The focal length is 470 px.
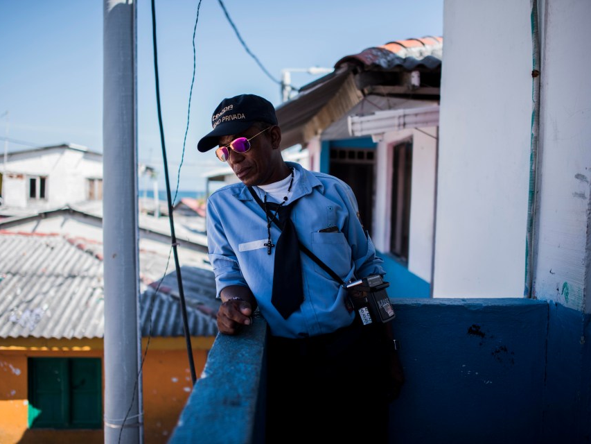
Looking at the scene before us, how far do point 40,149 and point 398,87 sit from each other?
87.5 feet

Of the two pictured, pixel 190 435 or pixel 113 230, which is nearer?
pixel 190 435

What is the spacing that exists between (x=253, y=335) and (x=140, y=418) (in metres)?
1.51

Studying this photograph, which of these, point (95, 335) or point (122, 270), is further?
point (95, 335)

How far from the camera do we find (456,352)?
2.29 meters

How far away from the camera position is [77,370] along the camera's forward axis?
863 cm

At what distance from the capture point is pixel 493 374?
2.29 metres

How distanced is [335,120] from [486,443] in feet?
17.7

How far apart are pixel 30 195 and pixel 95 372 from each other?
875 inches

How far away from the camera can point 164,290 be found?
915 centimetres

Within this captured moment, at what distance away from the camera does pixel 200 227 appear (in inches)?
1134

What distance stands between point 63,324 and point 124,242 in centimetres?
574

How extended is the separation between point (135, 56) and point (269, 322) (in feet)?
5.99

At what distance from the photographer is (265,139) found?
2054 millimetres

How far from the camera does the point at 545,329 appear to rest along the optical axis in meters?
2.26

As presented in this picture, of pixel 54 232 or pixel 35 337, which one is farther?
pixel 54 232

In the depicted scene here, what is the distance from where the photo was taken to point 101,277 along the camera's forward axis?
9.39 metres

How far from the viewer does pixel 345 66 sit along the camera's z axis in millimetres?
4595

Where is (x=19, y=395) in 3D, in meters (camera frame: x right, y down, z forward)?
(-5.06, 3.18, 8.52)

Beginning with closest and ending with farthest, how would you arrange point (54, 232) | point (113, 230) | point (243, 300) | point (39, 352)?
point (243, 300) → point (113, 230) → point (39, 352) → point (54, 232)

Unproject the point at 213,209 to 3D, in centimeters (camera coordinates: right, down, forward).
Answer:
(-35, -5, 202)

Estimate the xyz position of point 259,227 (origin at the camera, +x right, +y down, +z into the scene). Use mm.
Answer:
(-147, 24, 1927)

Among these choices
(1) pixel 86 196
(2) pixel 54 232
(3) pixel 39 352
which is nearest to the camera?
(3) pixel 39 352
